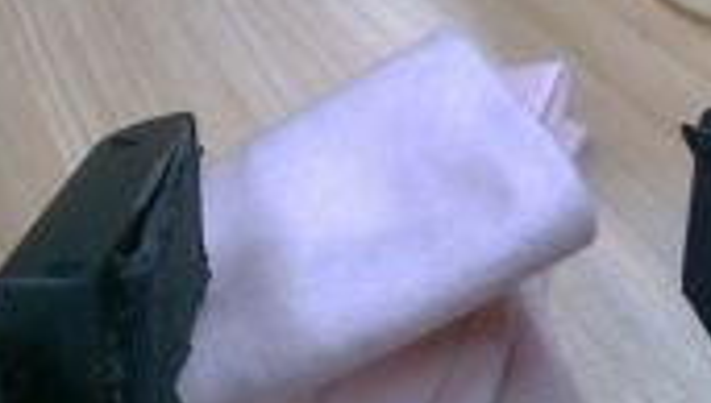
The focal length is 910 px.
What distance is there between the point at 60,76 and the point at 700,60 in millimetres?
119

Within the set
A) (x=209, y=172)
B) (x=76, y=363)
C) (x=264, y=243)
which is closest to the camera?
(x=76, y=363)

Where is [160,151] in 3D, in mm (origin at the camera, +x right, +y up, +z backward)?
(-19, 5, -88)

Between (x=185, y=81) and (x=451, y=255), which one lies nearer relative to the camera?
(x=451, y=255)

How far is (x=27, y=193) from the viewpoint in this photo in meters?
0.153

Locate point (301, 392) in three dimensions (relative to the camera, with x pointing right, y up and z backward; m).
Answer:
(-0.006, -0.022, -0.110)

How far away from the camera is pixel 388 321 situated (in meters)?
0.106

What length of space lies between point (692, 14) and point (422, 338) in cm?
9.6

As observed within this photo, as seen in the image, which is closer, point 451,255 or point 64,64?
point 451,255

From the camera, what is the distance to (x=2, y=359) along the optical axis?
0.069 meters

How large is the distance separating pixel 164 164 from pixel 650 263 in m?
0.092

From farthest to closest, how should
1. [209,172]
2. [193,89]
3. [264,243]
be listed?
1. [193,89]
2. [209,172]
3. [264,243]

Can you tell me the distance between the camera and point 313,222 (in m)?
0.114

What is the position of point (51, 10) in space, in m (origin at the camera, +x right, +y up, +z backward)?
(-0.058, 0.037, -0.171)

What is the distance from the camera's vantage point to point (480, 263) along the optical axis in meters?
0.105

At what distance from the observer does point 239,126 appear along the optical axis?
16.0cm

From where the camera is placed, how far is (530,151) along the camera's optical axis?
0.110 metres

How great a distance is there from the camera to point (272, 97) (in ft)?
0.534

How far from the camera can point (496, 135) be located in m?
0.113

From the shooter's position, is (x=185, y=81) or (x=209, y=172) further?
(x=185, y=81)

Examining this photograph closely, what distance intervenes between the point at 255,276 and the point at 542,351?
1.81 inches

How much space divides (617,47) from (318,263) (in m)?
0.087

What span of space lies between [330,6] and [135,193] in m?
0.101
